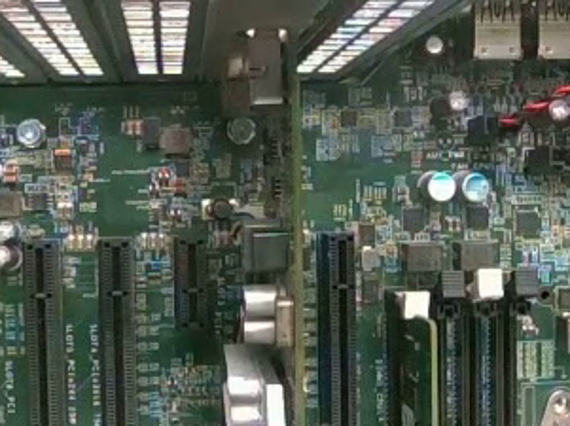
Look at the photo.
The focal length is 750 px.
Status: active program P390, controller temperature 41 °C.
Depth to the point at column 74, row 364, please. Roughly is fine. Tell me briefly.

It's 20 cm away.

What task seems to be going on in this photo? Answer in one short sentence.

Someone or something seems to be inspecting or working on the inside of a computer.

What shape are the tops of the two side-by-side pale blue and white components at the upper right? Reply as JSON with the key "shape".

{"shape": "round"}

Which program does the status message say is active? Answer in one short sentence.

The active program is P390.

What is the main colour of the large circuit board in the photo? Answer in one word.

Green

